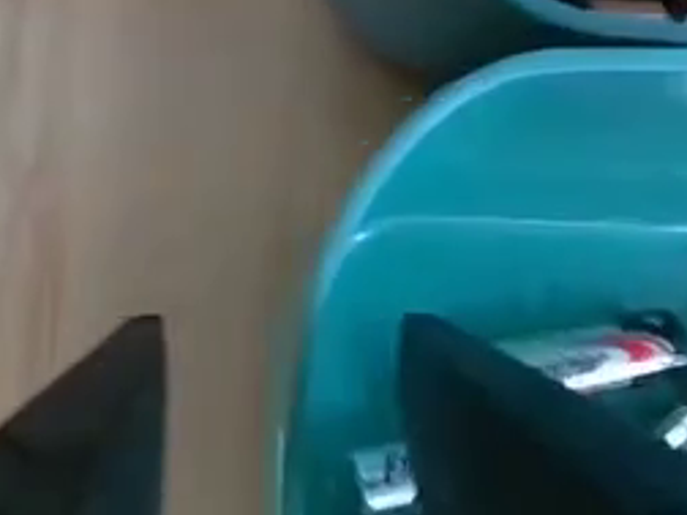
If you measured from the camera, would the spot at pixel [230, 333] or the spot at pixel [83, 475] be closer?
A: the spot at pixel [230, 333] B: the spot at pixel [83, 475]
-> B
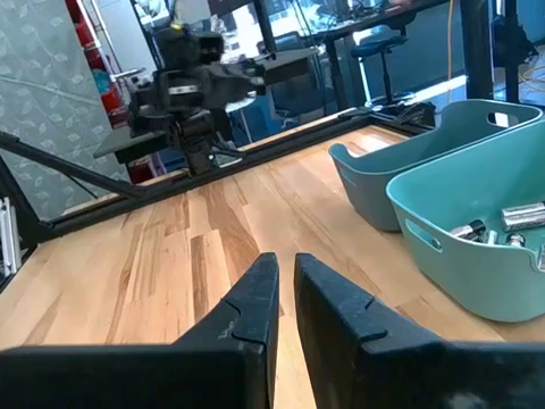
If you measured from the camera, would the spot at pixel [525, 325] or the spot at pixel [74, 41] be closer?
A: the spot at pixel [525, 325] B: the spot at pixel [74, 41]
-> A
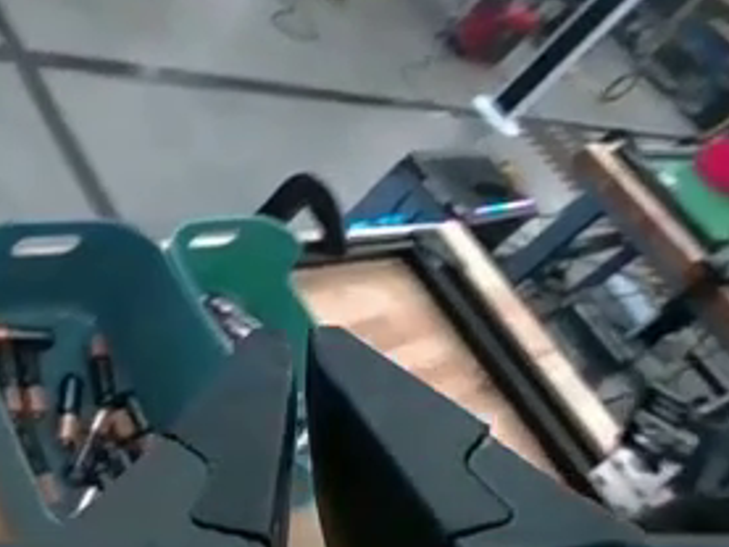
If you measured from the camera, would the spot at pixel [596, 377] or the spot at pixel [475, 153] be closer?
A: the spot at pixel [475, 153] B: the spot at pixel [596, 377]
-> A
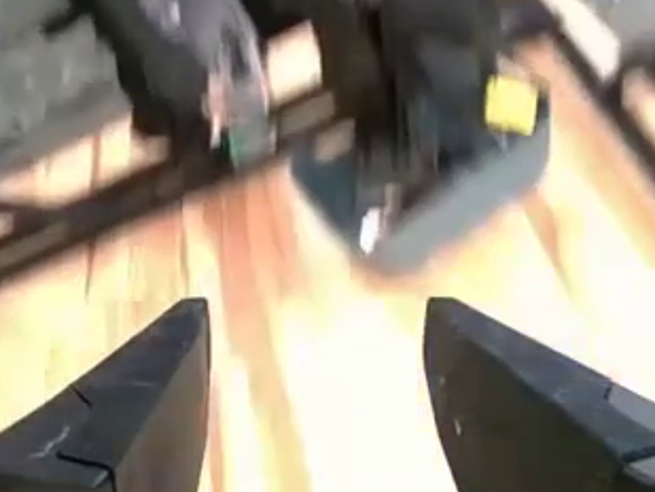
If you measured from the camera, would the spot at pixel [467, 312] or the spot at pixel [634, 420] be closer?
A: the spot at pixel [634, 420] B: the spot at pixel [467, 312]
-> A
